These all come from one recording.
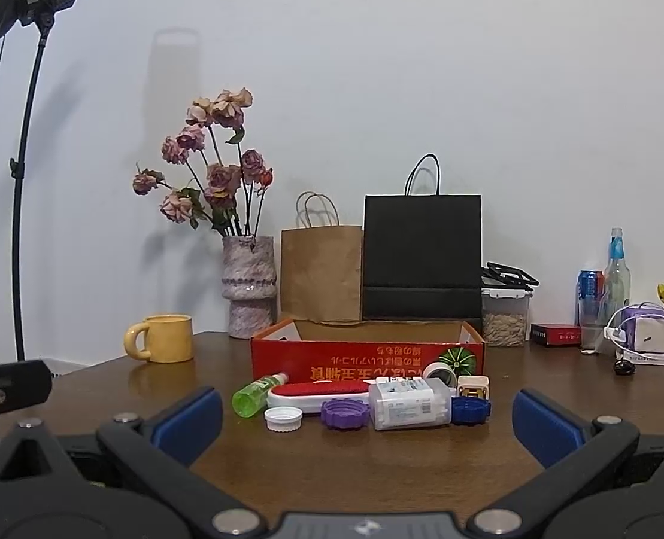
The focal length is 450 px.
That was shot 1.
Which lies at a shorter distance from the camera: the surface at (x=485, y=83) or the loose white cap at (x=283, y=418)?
loose white cap at (x=283, y=418)
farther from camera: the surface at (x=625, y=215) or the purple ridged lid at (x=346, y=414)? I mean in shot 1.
surface at (x=625, y=215)
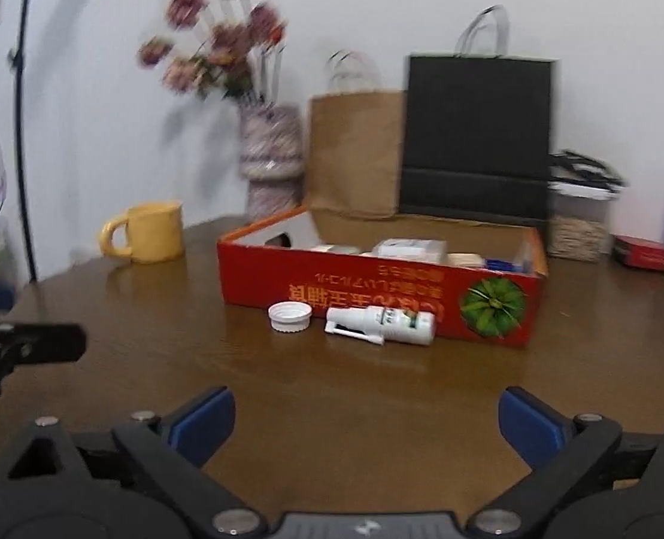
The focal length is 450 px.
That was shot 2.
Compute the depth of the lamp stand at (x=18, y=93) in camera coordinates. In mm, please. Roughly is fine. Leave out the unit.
821
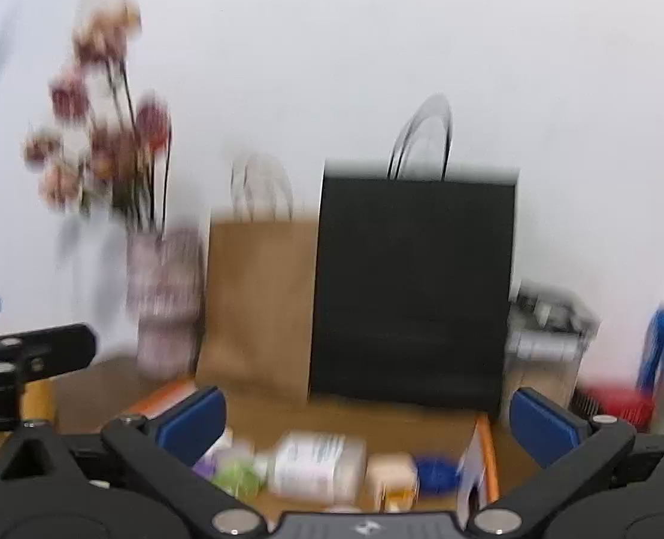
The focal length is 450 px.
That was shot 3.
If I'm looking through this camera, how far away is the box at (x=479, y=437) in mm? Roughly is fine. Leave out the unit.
388
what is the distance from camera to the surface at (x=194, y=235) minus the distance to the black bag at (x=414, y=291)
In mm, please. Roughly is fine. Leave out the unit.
156
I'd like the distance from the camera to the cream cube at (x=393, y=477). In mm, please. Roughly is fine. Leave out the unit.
372
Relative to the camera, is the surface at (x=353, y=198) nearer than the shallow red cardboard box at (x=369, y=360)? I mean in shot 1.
No.
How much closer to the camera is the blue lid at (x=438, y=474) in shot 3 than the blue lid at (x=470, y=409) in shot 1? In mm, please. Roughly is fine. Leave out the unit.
62
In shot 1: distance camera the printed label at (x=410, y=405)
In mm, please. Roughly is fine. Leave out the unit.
452
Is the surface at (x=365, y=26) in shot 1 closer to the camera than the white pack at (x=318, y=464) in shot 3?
No.
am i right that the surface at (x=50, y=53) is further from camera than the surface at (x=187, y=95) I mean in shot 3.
Yes.
